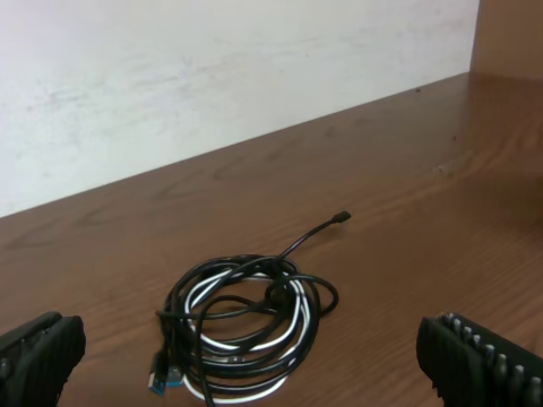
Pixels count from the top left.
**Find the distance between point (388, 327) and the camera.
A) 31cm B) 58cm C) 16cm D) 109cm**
A)

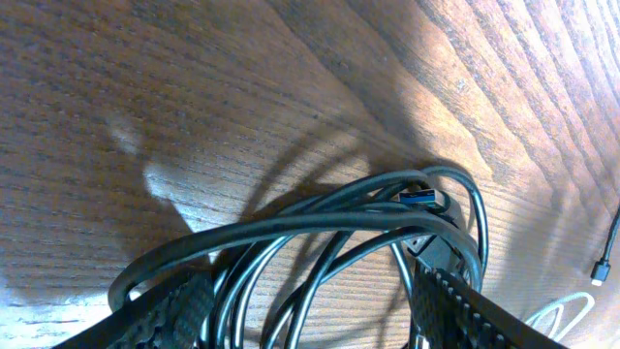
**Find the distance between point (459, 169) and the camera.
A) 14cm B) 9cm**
A)

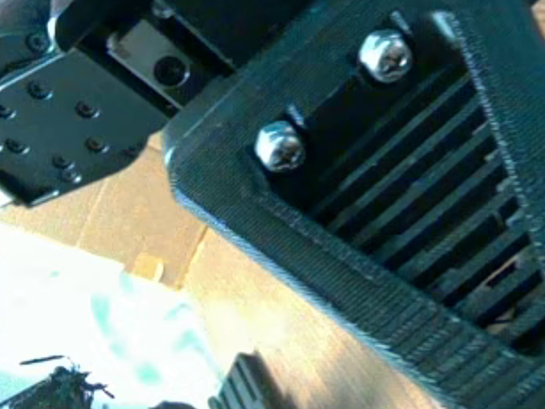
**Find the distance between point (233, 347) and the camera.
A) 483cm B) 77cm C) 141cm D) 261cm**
B)

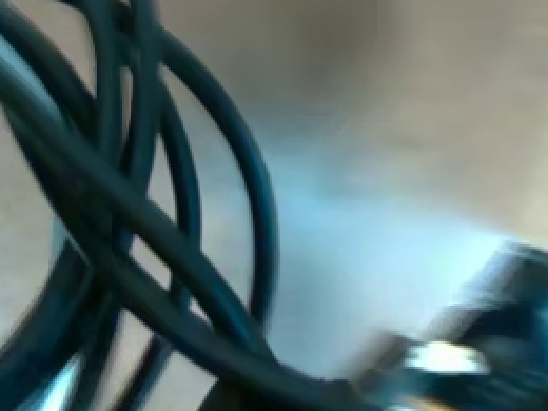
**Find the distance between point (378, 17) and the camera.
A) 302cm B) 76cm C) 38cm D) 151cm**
C)

